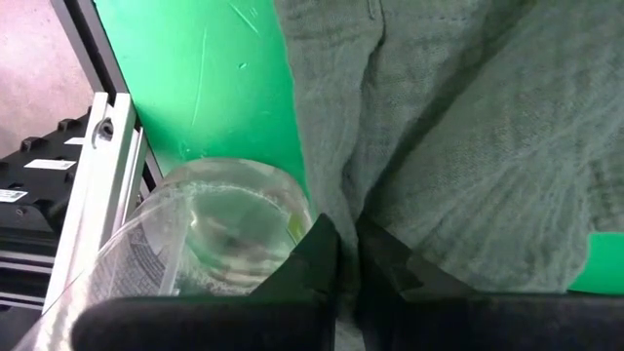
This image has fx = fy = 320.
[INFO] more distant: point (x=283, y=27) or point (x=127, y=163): Point (x=127, y=163).
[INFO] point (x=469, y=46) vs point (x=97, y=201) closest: Point (x=469, y=46).
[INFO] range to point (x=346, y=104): 103 mm.
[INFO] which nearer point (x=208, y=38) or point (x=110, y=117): Point (x=208, y=38).
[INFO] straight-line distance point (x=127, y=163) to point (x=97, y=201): 22 mm.
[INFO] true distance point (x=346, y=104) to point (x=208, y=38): 62 mm.
